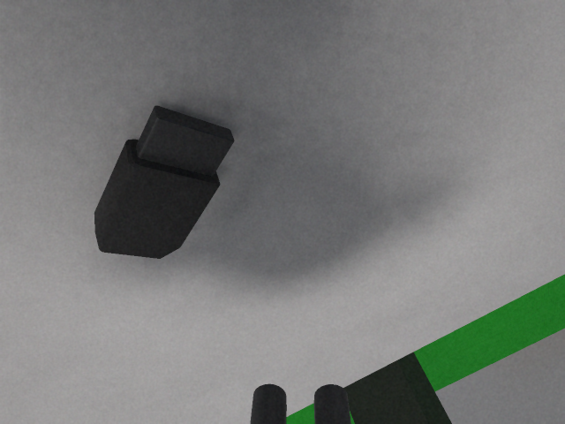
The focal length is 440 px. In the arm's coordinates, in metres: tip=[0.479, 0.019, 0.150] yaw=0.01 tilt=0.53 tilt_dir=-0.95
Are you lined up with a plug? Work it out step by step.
Plug: pixel (161, 185)
Going straight down, the gripper lands at: (237, 211)
Offset right in the image ≈ -0.017 m
Offset up in the image ≈ 0.026 m
Image right, in the arm's axes = (cos(yaw), sin(yaw)) = (cos(0.01), sin(0.01)) = (1.000, 0.010)
Image up, in the arm's axes = (-sin(yaw), cos(yaw)) = (-0.010, 1.000)
Move = offset right * image right + offset up * image up = -0.017 * (1.000, 0.010) + 0.026 * (-0.010, 1.000) = (-0.017, 0.026) m
Goal = tip + move = (0.479, 0.019) + (-0.017, 0.026) = (0.462, 0.045) m
Length of the move = sqrt((-0.017)^2 + 0.026^2) = 0.031 m
Lined up (within 0.02 m)? 0.031 >= 0.02, so no
